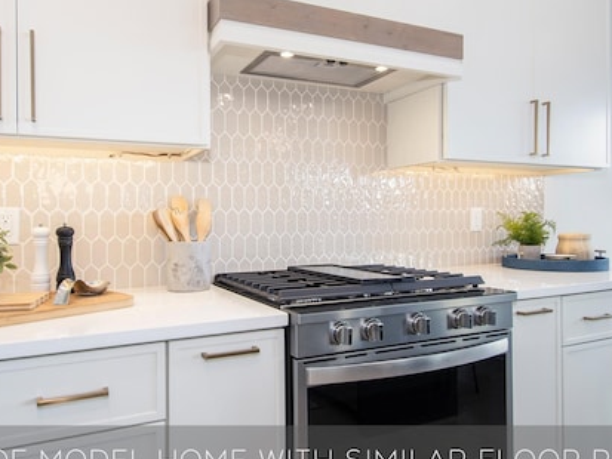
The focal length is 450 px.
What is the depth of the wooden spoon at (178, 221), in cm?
165.3
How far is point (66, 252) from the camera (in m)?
1.506
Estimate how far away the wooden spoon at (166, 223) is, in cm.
163.4
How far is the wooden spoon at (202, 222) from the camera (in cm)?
168.0
